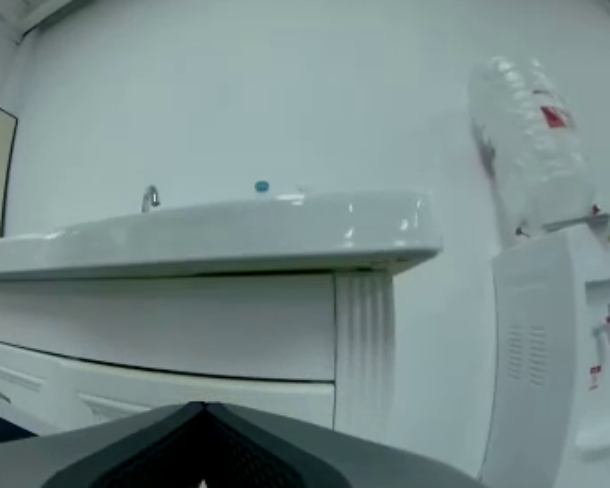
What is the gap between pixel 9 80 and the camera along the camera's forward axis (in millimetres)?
1019

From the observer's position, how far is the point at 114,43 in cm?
93.7

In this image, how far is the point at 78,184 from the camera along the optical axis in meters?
0.747

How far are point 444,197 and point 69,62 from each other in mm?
1806

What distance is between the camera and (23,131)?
0.869 m

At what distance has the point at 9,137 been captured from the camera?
85.9cm

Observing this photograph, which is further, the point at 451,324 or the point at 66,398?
the point at 451,324

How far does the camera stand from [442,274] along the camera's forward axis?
67.0 cm

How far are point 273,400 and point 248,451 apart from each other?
15.0cm

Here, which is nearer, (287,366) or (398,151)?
(287,366)

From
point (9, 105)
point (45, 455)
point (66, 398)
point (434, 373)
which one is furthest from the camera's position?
point (9, 105)

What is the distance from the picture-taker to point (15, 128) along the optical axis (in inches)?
34.98

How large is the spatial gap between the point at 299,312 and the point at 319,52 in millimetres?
913

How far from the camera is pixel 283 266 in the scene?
21.9 centimetres

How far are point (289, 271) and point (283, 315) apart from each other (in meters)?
0.040

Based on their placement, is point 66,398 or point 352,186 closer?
point 66,398

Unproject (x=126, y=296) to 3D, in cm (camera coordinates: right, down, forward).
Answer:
(-18.3, 5.2, 23.1)

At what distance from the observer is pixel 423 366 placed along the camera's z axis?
2.019 ft

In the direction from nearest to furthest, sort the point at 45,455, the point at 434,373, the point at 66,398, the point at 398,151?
the point at 45,455
the point at 66,398
the point at 434,373
the point at 398,151

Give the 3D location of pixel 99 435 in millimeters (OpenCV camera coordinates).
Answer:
(-61, 62, 54)

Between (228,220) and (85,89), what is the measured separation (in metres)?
1.329

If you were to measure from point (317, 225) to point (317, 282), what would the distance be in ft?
0.213

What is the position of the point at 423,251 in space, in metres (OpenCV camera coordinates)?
(0.085, 0.004, 0.197)
